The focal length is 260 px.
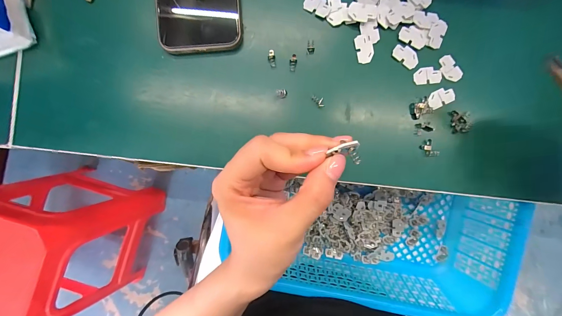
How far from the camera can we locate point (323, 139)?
162 millimetres

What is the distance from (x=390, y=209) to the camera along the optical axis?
37.7 cm

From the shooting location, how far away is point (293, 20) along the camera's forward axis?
250 millimetres

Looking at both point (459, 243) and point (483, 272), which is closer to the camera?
point (483, 272)

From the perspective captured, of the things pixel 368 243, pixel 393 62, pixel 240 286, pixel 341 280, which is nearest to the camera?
pixel 240 286

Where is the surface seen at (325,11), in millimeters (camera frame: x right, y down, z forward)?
(43, -140, 247)

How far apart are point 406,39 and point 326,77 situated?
0.276 feet

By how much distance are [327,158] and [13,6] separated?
0.31 metres

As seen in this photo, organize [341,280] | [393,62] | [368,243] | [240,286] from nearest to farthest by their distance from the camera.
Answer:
[240,286], [393,62], [341,280], [368,243]

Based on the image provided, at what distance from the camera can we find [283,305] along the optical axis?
11.46 inches

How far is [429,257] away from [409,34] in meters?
0.32

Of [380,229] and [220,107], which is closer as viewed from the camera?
[220,107]

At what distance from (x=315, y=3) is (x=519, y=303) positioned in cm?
140.1

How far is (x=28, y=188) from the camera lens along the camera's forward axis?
0.74 metres

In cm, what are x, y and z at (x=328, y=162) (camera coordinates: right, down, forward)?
(2.8, 0.3, 15.3)

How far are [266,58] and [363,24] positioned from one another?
0.10 meters

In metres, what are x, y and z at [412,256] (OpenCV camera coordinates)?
(0.197, 0.147, 0.385)

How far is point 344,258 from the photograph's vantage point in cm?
38.0

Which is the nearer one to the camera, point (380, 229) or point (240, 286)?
point (240, 286)

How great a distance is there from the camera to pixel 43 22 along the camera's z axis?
0.26 meters

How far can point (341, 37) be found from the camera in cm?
24.9

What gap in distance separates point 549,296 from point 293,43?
4.511 feet

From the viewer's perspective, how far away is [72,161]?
1.11 m
